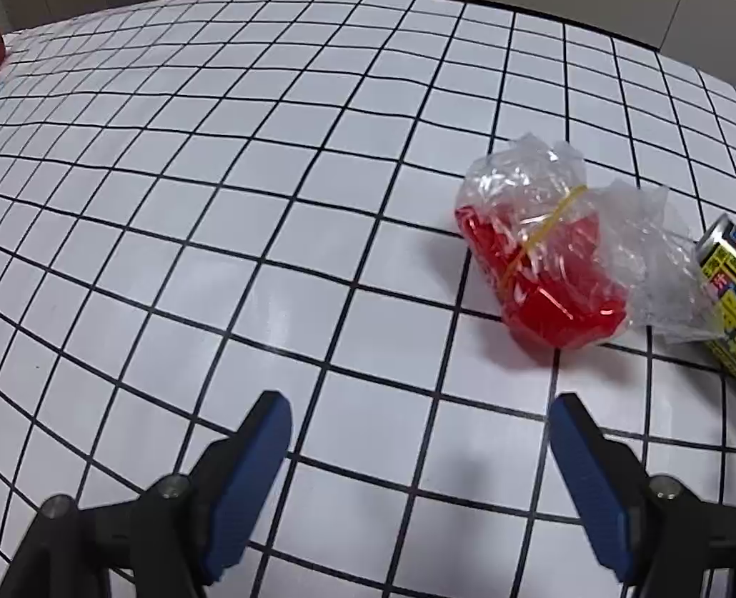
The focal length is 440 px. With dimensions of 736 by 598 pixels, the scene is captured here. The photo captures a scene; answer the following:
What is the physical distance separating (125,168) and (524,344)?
25.2 cm

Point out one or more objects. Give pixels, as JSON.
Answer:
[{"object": "crumpled clear plastic bag", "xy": [560, 245]}]

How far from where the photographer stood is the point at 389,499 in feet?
0.482

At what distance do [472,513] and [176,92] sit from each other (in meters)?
0.320

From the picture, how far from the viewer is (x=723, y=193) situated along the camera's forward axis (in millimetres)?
208

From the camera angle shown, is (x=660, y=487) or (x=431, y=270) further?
(x=431, y=270)

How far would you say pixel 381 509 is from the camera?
145 millimetres

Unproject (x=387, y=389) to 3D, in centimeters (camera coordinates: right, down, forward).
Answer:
(0.7, 3.5, 16.7)

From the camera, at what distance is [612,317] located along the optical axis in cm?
13.9

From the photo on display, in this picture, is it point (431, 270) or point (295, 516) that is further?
point (431, 270)

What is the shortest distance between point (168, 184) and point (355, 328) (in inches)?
5.67

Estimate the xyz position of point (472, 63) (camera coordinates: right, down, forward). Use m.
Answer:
(0.071, -0.168, 0.271)

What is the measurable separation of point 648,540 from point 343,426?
11.9 centimetres

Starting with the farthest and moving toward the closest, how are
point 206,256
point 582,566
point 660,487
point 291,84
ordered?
point 291,84
point 206,256
point 582,566
point 660,487

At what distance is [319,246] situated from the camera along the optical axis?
20.1cm

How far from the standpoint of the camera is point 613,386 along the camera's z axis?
0.160 metres

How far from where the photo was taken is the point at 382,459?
0.154m

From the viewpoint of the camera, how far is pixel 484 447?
0.503 feet
